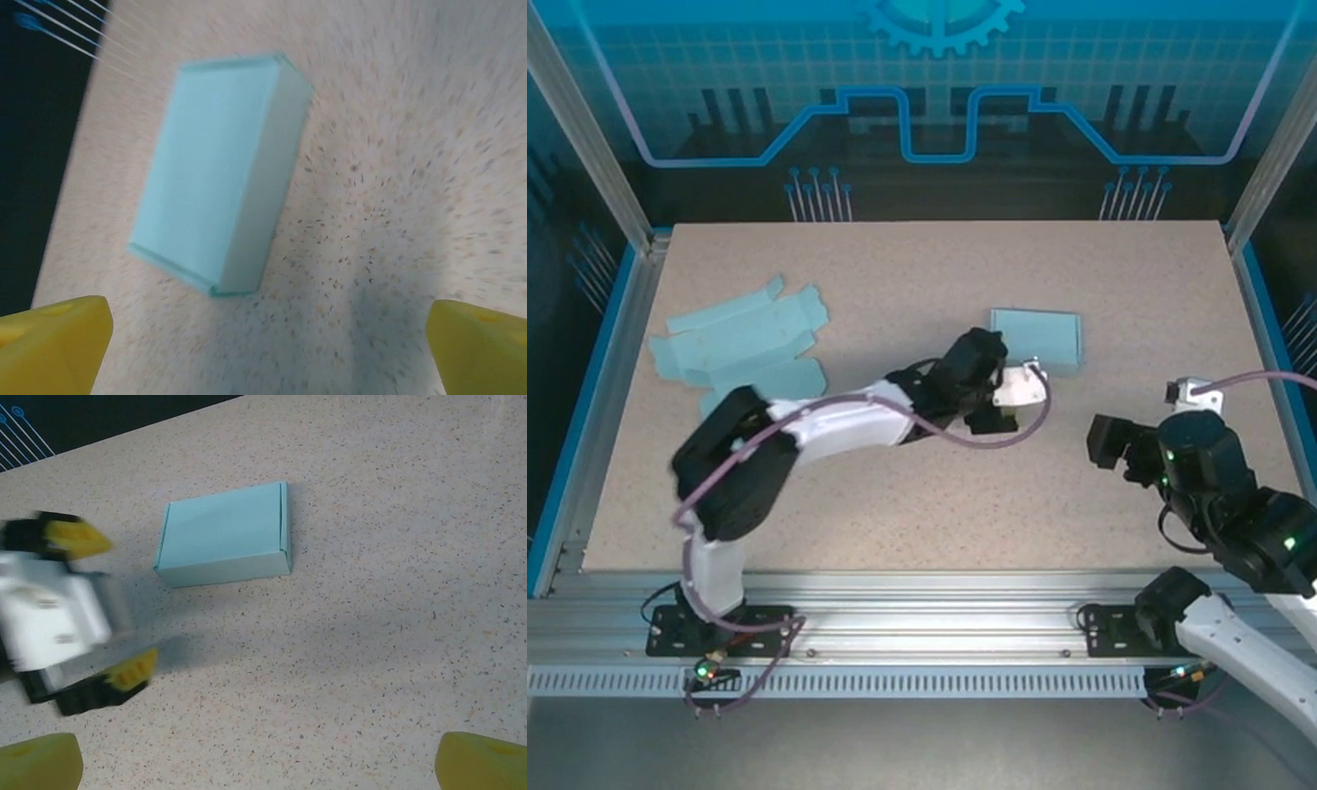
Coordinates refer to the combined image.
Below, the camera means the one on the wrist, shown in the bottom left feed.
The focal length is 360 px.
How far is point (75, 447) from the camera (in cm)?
65.4
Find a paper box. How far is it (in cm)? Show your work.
Pixel: (223, 532)
Edges: (158, 546), (290, 527)
Apparent size = √((290 - 158)² + (546 - 527)²) = 133 px
Real size ≈ 15.7 cm
Distance from the camera = focal length · real size / apparent size = 360 · 15.7 / 133 = 42.5 cm
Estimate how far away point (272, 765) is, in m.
0.316
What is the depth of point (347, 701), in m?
0.323
